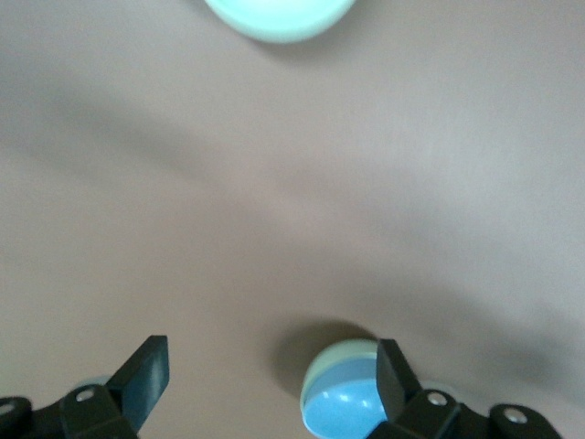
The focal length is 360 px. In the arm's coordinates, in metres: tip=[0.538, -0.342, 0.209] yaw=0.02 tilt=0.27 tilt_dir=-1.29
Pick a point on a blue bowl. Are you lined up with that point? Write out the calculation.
Blue bowl: pixel (343, 413)
Where the gripper would land: (270, 213)
Offset right in the image ≈ 0.076 m
Offset up in the image ≈ -0.242 m
Image right, in the arm's axes = (cos(yaw), sin(yaw)) = (cos(0.02), sin(0.02)) = (1.000, 0.020)
Image up, in the arm's axes = (-sin(yaw), cos(yaw)) = (-0.020, 1.000)
Move = offset right × image right + offset up × image up = 0.076 × (1.000, 0.020) + (-0.242) × (-0.020, 1.000) = (0.081, -0.240) m
Goal = tip + move = (0.538, -0.342) + (0.081, -0.240) = (0.619, -0.582) m
Length of the move = √(0.081² + (-0.240)²) = 0.253 m
Lined up (within 0.02 m)? 0.253 ≥ 0.02, so no
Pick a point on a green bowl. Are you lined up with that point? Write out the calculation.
Green bowl: pixel (322, 362)
Where the gripper would land: (270, 213)
Offset right in the image ≈ 0.051 m
Offset up in the image ≈ -0.165 m
Image right, in the arm's axes = (cos(yaw), sin(yaw)) = (cos(0.02), sin(0.02)) = (1.000, 0.020)
Image up, in the arm's axes = (-sin(yaw), cos(yaw)) = (-0.020, 1.000)
Move = offset right × image right + offset up × image up = 0.051 × (1.000, 0.020) + (-0.165) × (-0.020, 1.000) = (0.054, -0.164) m
Goal = tip + move = (0.538, -0.342) + (0.054, -0.164) = (0.592, -0.506) m
Length of the move = √(0.054² + (-0.164)²) = 0.173 m
Lined up (within 0.02 m)? 0.173 ≥ 0.02, so no
